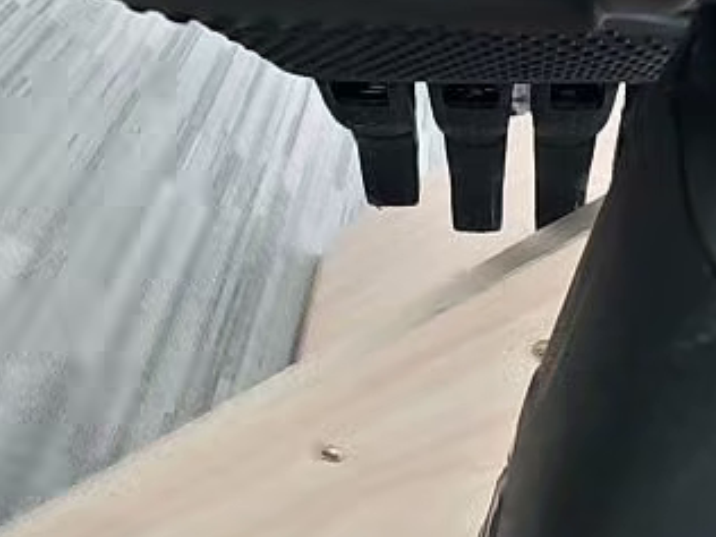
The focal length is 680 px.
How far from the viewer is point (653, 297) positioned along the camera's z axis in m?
0.060

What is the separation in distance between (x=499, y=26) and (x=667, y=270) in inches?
1.05

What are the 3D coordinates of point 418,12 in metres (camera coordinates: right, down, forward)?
(0.005, -0.023, 0.059)

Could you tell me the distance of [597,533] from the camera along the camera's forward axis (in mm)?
74

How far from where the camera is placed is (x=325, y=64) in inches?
3.57

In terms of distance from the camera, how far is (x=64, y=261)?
35.04 inches

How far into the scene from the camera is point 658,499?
6.7cm

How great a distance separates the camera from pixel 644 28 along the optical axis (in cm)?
5.6

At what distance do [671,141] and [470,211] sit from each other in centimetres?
12.4

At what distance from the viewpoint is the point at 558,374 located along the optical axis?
0.080m

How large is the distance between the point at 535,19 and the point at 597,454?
45mm

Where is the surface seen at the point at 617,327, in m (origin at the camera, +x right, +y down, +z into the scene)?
(0.026, 0.006, 0.066)

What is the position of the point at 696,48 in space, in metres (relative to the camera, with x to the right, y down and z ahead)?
(0.029, -0.019, 0.053)

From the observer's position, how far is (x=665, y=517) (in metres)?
0.067

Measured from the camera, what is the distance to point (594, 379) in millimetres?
71

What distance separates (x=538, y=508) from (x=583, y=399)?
0.057 ft

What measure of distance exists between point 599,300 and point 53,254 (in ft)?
2.916
